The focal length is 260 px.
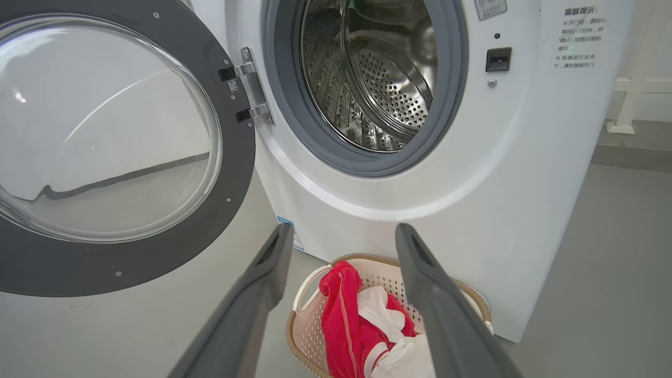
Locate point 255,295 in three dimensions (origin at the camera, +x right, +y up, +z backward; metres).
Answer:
(-0.023, -0.025, -0.077)

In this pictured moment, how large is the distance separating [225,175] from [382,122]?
50.8cm

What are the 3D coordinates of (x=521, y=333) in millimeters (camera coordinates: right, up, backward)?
(324, -212, -435)

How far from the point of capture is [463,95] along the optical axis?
30.7 cm

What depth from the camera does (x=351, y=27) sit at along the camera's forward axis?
0.710 meters

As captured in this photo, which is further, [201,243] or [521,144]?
[201,243]

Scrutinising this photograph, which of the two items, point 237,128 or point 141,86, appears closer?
point 141,86

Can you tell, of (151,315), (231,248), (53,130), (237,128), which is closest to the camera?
(53,130)

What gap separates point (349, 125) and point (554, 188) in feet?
1.798

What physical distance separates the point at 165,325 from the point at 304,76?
2.392 feet

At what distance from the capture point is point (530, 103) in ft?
0.836

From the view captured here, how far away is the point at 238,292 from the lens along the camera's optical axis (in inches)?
3.05

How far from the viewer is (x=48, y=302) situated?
0.866 m

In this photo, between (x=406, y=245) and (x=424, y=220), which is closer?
(x=406, y=245)

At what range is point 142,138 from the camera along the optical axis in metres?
0.416

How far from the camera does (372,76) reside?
75.4 centimetres

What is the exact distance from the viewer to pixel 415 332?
51.0 cm

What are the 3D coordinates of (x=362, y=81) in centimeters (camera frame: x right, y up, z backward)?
(8.7, 39.3, -78.2)

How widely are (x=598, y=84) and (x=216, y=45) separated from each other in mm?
523

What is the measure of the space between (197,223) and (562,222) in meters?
0.584

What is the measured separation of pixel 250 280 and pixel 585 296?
72.7 cm

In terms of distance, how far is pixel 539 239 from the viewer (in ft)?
1.064

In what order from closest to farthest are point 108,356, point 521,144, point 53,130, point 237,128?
point 521,144 → point 53,130 → point 237,128 → point 108,356
